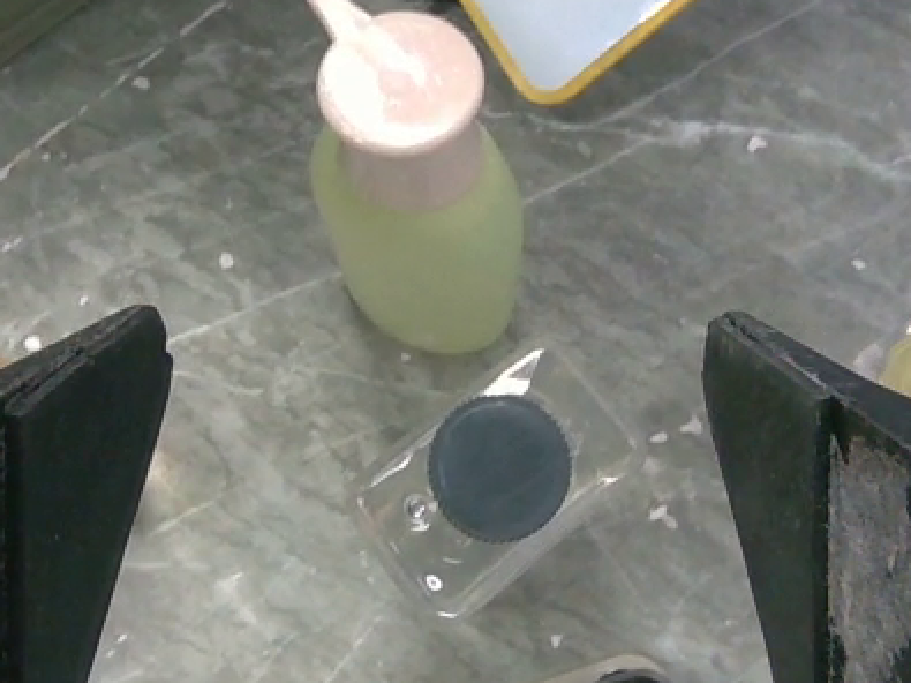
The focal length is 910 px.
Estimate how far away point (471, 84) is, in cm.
25.9
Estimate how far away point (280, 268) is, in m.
0.430
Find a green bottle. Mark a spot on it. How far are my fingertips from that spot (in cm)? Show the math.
Where the fingertips would meet: at (450, 320), depth: about 14.9 cm
Green bottle: at (418, 201), depth: about 28.3 cm
Ahead = object depth - fingertip depth = 28.3 - 14.9 = 13.4 cm
Right of the fingertips: about -1.3 cm
Down from the fingertips: about -2.2 cm
Distance = sqrt(ahead^2 + right^2 + down^2) = sqrt(13.4^2 + (-1.3)^2 + (-2.2)^2) = 13.6 cm
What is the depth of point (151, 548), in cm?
38.1
